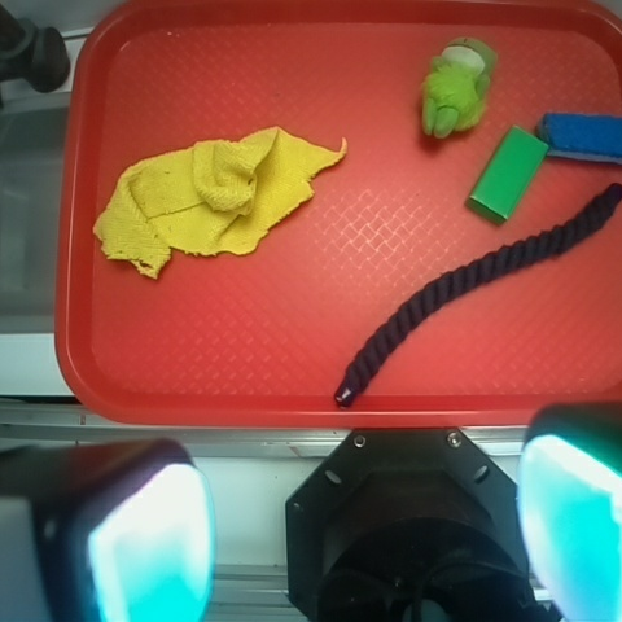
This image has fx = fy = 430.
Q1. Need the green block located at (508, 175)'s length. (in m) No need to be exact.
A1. about 0.06 metres

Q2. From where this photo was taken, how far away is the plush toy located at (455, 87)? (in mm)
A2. about 263 millimetres

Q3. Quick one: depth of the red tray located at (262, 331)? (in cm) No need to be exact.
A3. about 28 centimetres

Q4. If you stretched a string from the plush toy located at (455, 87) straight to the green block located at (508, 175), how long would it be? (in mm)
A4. about 65 millimetres

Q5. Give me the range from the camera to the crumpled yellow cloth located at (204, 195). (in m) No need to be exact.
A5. about 0.26 metres

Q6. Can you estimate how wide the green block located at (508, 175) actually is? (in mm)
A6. about 30 millimetres

